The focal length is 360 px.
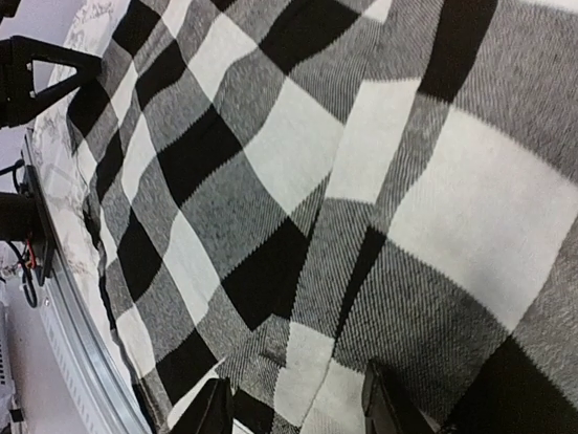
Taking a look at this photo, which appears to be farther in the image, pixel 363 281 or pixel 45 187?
pixel 45 187

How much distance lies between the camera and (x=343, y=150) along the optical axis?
11.0 cm

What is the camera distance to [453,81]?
81 mm

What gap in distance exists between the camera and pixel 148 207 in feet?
0.599

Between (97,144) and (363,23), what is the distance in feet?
0.727

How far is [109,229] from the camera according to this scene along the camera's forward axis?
8.71 inches

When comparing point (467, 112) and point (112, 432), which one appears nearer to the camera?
point (467, 112)

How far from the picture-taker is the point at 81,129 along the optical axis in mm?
264

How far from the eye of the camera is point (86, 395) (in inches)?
10.58

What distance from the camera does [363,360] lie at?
0.092 metres

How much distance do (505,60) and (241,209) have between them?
0.108 meters

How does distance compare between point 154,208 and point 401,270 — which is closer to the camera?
point 401,270

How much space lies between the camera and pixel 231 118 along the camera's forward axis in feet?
0.517

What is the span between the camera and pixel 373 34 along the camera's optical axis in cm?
11.8

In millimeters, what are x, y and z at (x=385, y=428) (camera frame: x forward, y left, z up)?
(71, -22, -48)

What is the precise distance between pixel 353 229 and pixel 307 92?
0.204ft

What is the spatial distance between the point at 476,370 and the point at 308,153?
9.1cm

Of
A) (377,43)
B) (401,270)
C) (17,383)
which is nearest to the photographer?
(401,270)

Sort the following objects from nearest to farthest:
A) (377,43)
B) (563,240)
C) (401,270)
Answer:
(563,240)
(401,270)
(377,43)

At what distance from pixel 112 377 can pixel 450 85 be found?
282 millimetres

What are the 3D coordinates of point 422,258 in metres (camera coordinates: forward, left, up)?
(0.083, -0.032, -0.010)

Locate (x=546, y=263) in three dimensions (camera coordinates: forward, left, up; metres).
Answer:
(0.065, -0.056, -0.010)

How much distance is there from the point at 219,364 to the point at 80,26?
0.460 metres
